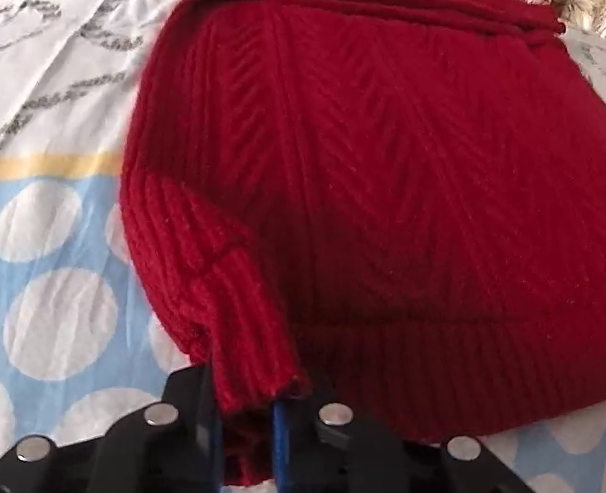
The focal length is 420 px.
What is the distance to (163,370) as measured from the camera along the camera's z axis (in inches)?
5.38

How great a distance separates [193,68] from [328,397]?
0.747 feet

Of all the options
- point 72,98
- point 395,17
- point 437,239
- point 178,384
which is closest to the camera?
point 178,384

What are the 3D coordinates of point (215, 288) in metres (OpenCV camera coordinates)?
(-0.023, 0.011, 0.108)

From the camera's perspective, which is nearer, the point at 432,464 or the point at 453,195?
the point at 432,464

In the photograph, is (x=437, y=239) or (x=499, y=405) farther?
(x=437, y=239)

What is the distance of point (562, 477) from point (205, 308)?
15.5cm

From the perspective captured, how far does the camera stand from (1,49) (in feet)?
0.880

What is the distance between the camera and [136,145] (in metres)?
0.184

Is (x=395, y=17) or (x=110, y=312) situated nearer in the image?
(x=110, y=312)

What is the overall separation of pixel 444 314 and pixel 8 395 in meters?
0.167

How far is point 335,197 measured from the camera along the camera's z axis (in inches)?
7.44

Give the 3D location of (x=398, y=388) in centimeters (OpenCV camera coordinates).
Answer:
(3.3, 4.8, 13.5)

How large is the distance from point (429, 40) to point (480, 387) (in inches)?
11.63

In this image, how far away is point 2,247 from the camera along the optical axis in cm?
15.3

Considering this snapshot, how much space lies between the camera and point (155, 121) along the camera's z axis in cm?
19.9

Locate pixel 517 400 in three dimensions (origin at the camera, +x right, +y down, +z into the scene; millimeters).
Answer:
(83, 58, 136)

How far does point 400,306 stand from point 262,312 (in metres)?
0.074

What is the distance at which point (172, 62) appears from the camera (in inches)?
9.53

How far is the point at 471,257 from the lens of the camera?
177mm

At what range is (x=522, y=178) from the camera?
218mm

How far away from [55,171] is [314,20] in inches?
9.44

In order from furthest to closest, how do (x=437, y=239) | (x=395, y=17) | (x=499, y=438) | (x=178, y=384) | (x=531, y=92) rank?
(x=395, y=17)
(x=531, y=92)
(x=437, y=239)
(x=499, y=438)
(x=178, y=384)
